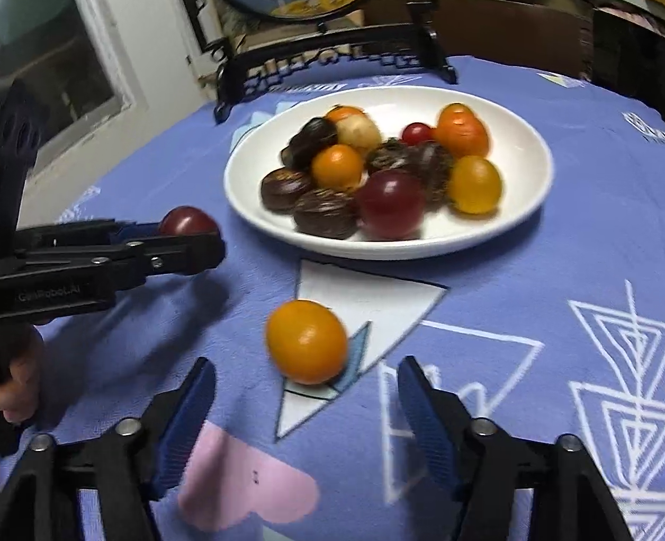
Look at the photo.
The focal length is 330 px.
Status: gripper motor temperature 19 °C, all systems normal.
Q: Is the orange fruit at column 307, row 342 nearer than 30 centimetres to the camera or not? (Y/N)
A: Y
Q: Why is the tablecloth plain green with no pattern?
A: The tablecloth is actually blue and has printed shapes on it.
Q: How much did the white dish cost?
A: The photo can't show that.
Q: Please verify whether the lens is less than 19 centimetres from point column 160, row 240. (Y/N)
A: Y
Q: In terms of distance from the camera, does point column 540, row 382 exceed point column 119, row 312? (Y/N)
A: N
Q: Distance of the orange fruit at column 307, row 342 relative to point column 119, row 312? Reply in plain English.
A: About 16.3 centimetres, straight-line.
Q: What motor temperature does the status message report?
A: The status message reports a gripper motor temperature of 19 °C.
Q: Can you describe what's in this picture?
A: Black grippers are over a patterned cloth, with one holding a dark red round item, near a lone orange fruit and a white dish of assorted small fruits and dark brown wrinkled items.
